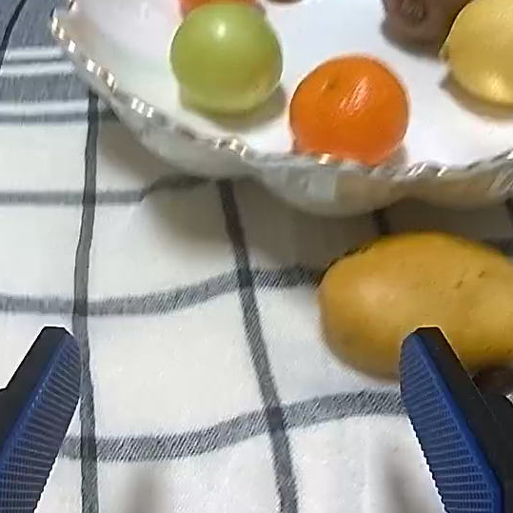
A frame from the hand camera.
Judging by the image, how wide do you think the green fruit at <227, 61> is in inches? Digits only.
1.8

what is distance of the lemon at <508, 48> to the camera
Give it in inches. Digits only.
8.9

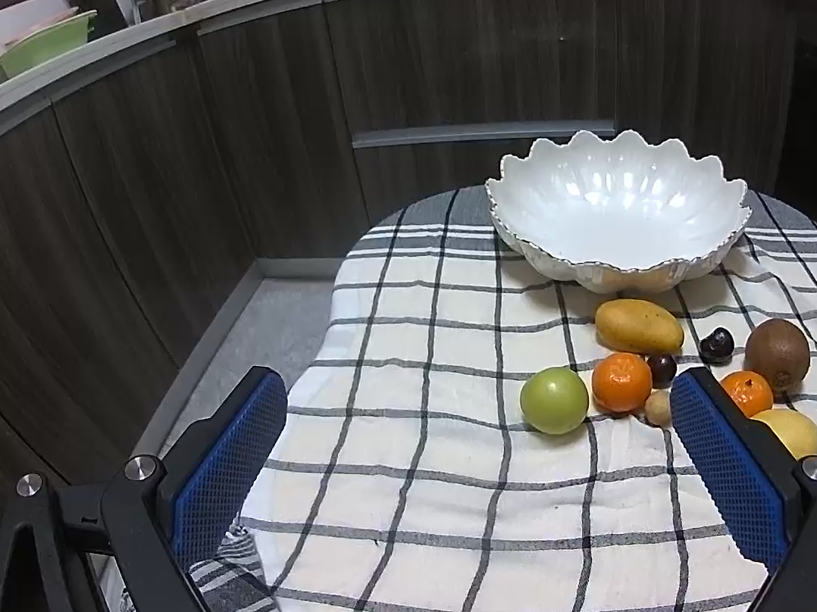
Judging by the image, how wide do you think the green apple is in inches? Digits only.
1.8

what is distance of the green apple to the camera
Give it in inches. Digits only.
11.6

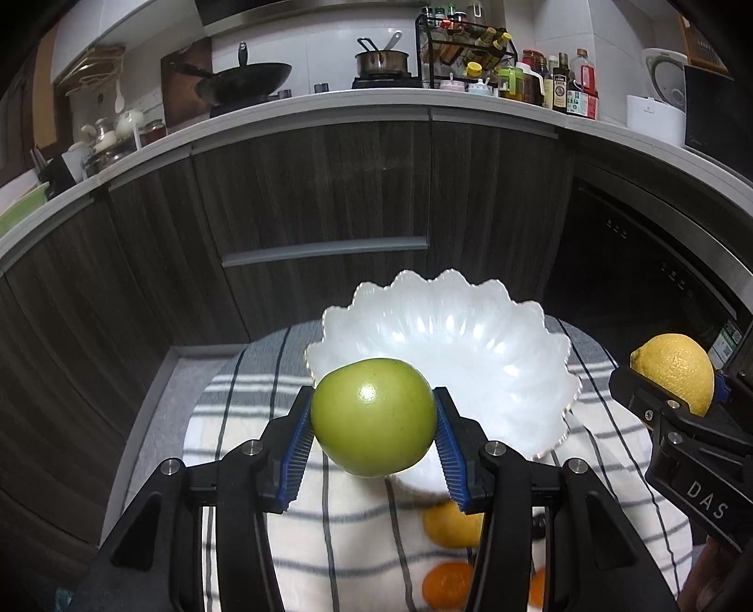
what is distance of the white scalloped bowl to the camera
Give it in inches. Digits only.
14.1

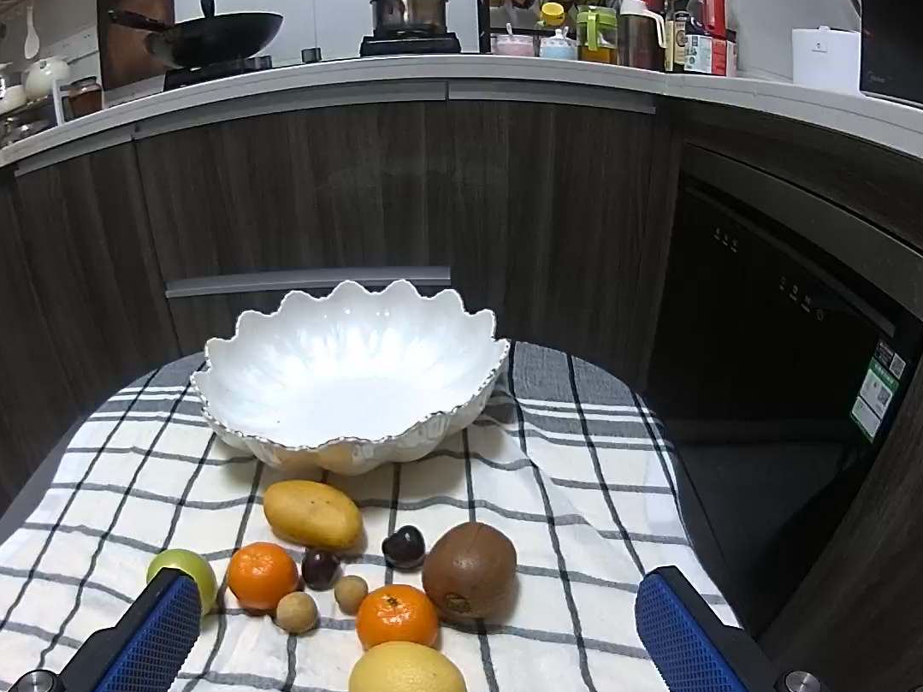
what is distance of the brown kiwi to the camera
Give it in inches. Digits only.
11.5

